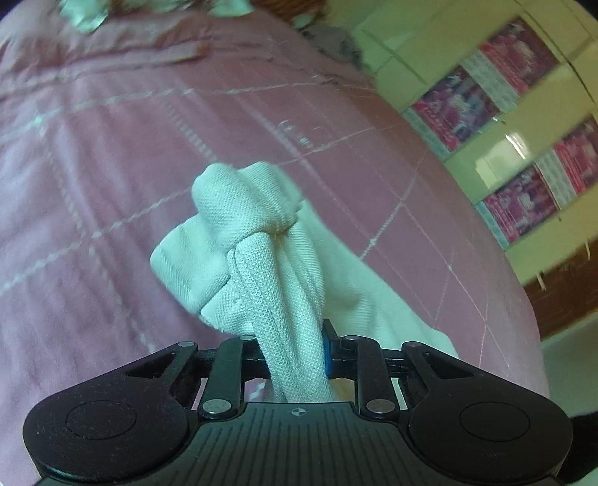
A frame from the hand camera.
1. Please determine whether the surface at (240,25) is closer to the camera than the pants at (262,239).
No
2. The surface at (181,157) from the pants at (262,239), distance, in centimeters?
~14 cm
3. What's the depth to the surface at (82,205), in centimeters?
~13 cm
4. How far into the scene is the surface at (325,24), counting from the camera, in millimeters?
~780 mm
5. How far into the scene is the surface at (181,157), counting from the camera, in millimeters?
~208 mm
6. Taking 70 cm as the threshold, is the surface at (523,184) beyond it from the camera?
Yes
